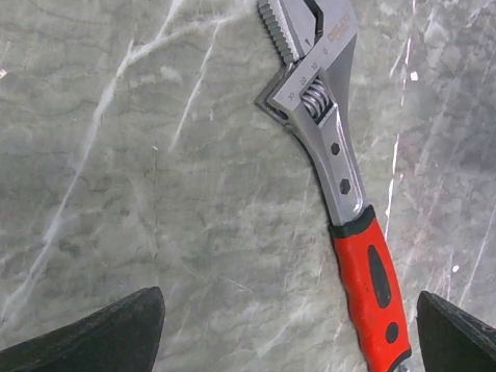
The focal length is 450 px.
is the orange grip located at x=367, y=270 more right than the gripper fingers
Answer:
yes
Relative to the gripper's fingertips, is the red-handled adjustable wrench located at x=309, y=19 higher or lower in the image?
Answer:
higher
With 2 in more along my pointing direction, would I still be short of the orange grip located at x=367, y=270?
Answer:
yes
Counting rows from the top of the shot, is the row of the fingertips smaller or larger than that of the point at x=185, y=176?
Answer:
larger
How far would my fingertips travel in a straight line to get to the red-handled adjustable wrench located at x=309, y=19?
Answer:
13.2 cm
